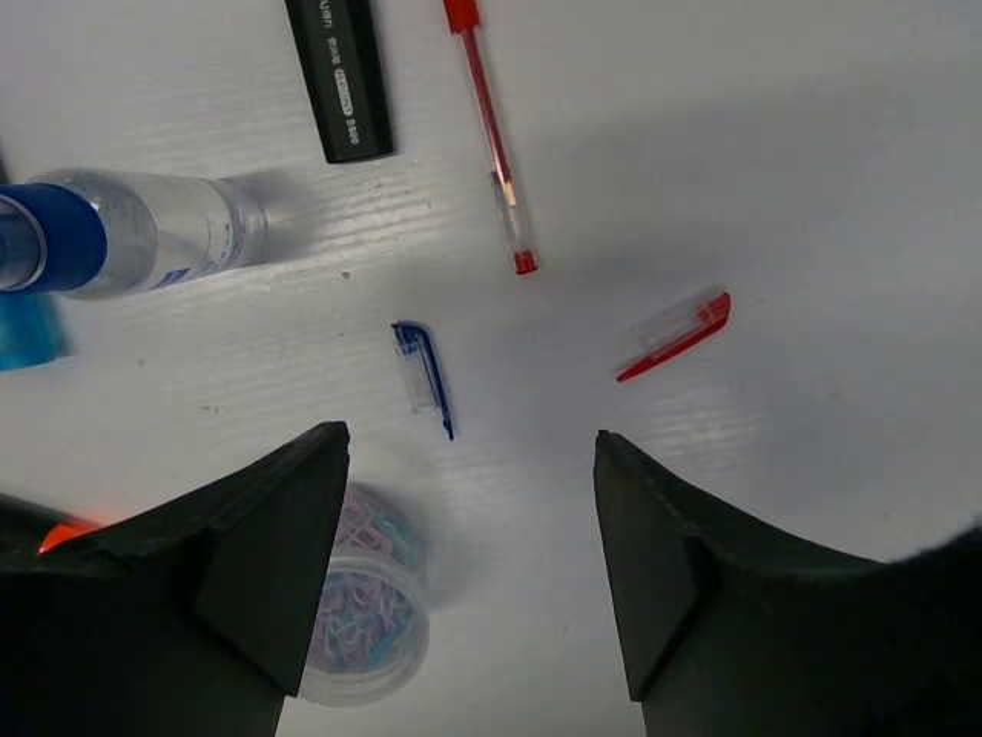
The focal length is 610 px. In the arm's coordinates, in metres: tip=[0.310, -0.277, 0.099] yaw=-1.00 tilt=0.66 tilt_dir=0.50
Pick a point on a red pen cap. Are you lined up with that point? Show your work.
Red pen cap: at (675, 337)
Going straight down, the gripper lands at: (464, 366)
Error right in the image ≈ 0.082 m
Error up in the image ≈ 0.011 m
Image right, in the arm's axes = (cos(yaw), sin(yaw)) = (cos(-1.00), sin(-1.00)) = (0.540, -0.841)
Image up, in the arm's axes = (-sin(yaw), cos(yaw)) = (0.841, 0.540)
Move = error right × image right + error up × image up = 0.082 × (0.540, -0.841) + 0.011 × (0.841, 0.540) = (0.054, -0.063) m
New position = tip + move = (0.310, -0.277) + (0.054, -0.063) = (0.364, -0.340) m
Distance to move = √(0.054² + (-0.063)²) = 0.083 m
Lined up (within 0.02 m)? 0.083 ≥ 0.02, so no
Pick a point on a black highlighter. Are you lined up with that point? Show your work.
Black highlighter: at (341, 79)
Going straight down, the gripper lands at: (464, 366)
Error right in the image ≈ -0.039 m
Error up in the image ≈ 0.099 m
Image right, in the arm's axes = (cos(yaw), sin(yaw)) = (cos(-1.00), sin(-1.00)) = (0.540, -0.841)
Image up, in the arm's axes = (-sin(yaw), cos(yaw)) = (0.841, 0.540)
Move = error right × image right + error up × image up = -0.039 × (0.540, -0.841) + 0.099 × (0.841, 0.540) = (0.062, 0.086) m
New position = tip + move = (0.310, -0.277) + (0.062, 0.086) = (0.372, -0.191) m
Distance to move = √(0.062² + 0.086²) = 0.106 m
Lined up (within 0.02 m)? 0.106 ≥ 0.02, so no
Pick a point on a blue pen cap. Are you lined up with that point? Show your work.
Blue pen cap: at (422, 373)
Going straight down, the gripper lands at: (464, 366)
Error right in the image ≈ -0.016 m
Error up in the image ≈ -0.003 m
Image right, in the arm's axes = (cos(yaw), sin(yaw)) = (cos(-1.00), sin(-1.00)) = (0.540, -0.841)
Image up, in the arm's axes = (-sin(yaw), cos(yaw)) = (0.841, 0.540)
Move = error right × image right + error up × image up = -0.016 × (0.540, -0.841) + (-0.003) × (0.841, 0.540) = (-0.011, 0.012) m
New position = tip + move = (0.310, -0.277) + (-0.011, 0.012) = (0.299, -0.265) m
Distance to move = √((-0.011)² + 0.012²) = 0.016 m
Lined up (within 0.02 m)? 0.016 < 0.02, so yes
